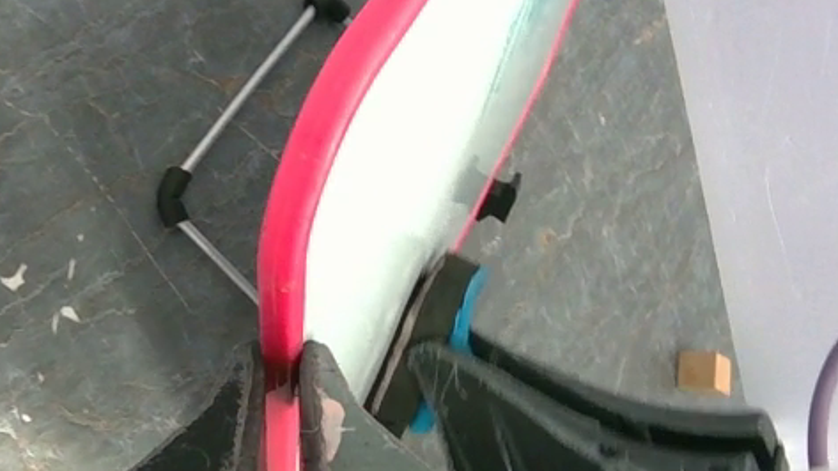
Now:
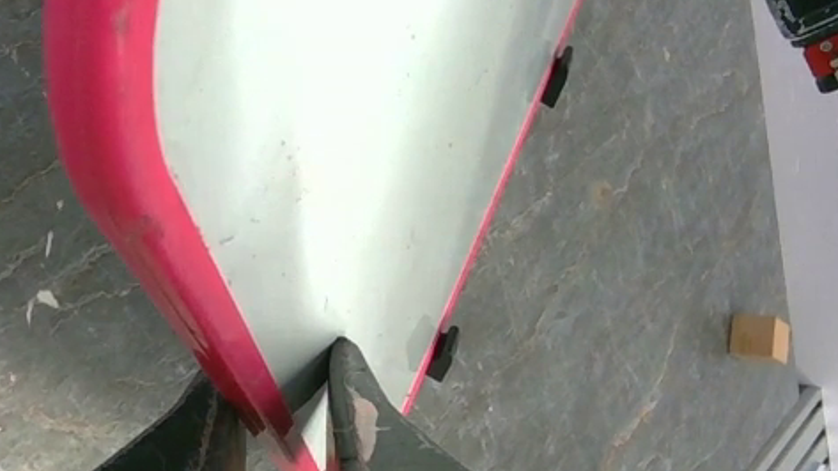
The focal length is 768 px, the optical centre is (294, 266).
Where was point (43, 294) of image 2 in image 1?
[65, 310]
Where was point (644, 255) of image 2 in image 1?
[589, 295]
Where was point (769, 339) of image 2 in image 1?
[712, 372]
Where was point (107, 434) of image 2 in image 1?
[116, 429]
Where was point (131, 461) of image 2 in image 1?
on the gripper
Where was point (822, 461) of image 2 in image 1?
out of view
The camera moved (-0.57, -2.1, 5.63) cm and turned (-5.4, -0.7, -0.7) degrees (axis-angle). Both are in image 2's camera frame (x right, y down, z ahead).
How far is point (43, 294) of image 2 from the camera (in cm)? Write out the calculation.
Match in image 1: (65, 310)
Lens distortion: small
Corrected for the turn = (65, 310) rotated by (5.4, 0.7, 0.7) degrees = (75, 235)
Disparity in y = 235 − 294 = -59 px
Pixels from centre = 235 − 266 = -31 px
Depth = (focal length × move down − pixels from centre × move ahead) / disparity = (768 × (-2.1) − (-31) × 5.63) / (-59) = (-1612.8 − (-174.53)) / (-59) = -1438.27 / (-59) = 24.4 cm
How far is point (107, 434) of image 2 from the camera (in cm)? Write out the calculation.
Match in image 1: (116, 429)
Lens distortion: small
Corrected for the turn = (116, 429) rotated by (5.4, 0.7, 0.7) degrees = (127, 352)
Disparity in y = 352 − 434 = -82 px
Pixels from centre = 352 − 266 = 86 px
Depth = (focal length × move down − pixels from centre × move ahead) / disparity = (768 × (-2.1) − 86 × 5.63) / (-82) = (-1612.8 − 484.18) / (-82) = -2096.98 / (-82) = 25.6 cm
